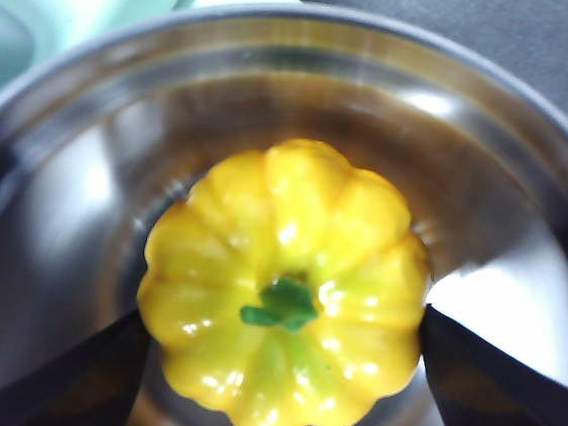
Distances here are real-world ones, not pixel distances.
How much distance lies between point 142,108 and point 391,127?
3.02 inches

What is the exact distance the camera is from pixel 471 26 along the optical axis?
0.21m

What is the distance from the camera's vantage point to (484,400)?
8.7 cm

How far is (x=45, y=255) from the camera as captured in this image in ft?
0.48

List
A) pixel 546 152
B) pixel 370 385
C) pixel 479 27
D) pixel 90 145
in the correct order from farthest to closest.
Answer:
pixel 479 27, pixel 546 152, pixel 90 145, pixel 370 385

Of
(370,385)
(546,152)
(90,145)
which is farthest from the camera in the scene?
(546,152)

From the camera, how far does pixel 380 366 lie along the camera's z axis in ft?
0.33

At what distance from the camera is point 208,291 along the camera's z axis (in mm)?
103

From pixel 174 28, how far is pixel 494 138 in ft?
0.34

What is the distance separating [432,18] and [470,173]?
96mm

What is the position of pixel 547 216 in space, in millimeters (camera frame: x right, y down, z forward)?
(91, 1, 160)

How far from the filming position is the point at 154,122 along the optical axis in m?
0.14

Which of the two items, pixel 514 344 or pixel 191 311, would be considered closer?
pixel 191 311

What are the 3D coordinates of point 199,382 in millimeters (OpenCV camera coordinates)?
(-19, 39, 104)

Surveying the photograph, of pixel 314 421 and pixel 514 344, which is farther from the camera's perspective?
pixel 514 344

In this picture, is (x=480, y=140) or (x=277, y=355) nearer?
(x=277, y=355)

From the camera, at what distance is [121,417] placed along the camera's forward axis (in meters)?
0.10

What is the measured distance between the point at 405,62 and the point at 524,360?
0.364 ft

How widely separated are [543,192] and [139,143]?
0.14 meters

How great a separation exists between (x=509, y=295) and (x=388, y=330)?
8.5 centimetres

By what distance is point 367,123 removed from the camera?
0.481ft

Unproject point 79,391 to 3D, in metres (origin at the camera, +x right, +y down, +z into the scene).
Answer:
(-0.039, 0.034, 0.087)

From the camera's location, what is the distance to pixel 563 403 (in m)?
0.08
